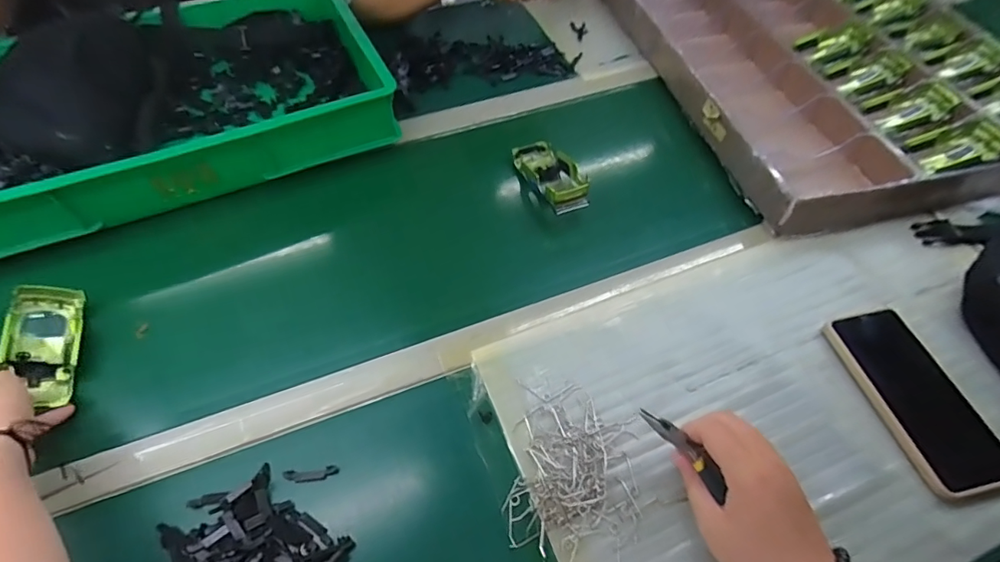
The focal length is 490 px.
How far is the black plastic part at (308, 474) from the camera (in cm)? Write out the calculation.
Edges: (284, 478), (339, 471)
Actual size: about 4.6 cm
Size in pixels = sqrt((339 - 284)^2 + (478 - 471)^2) = 55 px
Distance = focal length * actual size / size in pixels = 490 * 4.6 / 55 = 41.0 cm
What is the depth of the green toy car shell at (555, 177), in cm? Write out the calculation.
Edges: (526, 145), (583, 208)
Actual size: about 10.5 cm
Size in pixels = sqrt((583 - 526)^2 + (208 - 145)^2) = 85 px
Distance = focal length * actual size / size in pixels = 490 * 10.5 / 85 = 60.5 cm
